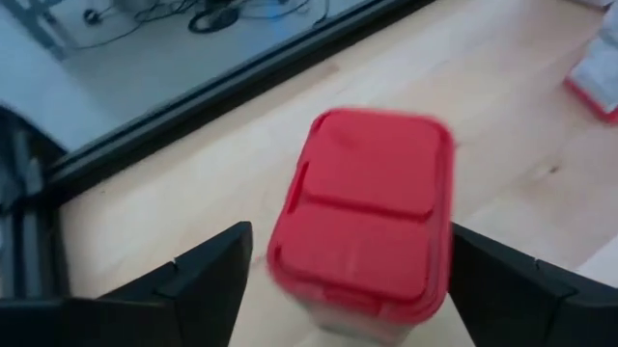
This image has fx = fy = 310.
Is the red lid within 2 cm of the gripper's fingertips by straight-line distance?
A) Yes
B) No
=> B
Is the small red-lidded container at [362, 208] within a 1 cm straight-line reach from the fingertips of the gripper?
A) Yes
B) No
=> B
